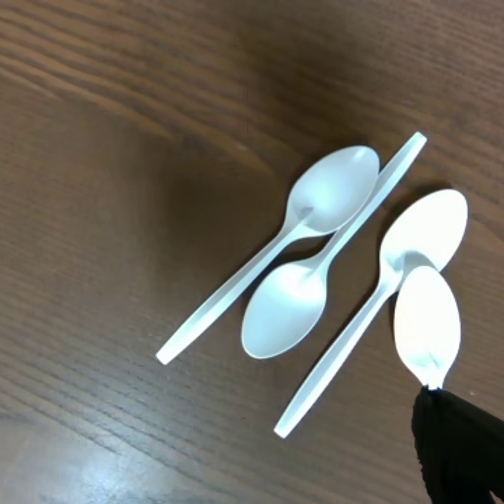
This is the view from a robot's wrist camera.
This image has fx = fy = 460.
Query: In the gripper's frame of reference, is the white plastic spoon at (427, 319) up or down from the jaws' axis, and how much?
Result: 7.2 centimetres down
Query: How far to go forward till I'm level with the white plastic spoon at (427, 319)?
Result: 13.9 centimetres
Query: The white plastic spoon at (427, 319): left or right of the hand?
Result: Right
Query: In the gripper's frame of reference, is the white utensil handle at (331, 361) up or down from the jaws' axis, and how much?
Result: 9.6 centimetres down
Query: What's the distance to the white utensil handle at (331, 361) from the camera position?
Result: 25.6 centimetres
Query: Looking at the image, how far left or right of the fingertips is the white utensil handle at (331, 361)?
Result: 7.7 centimetres to the right
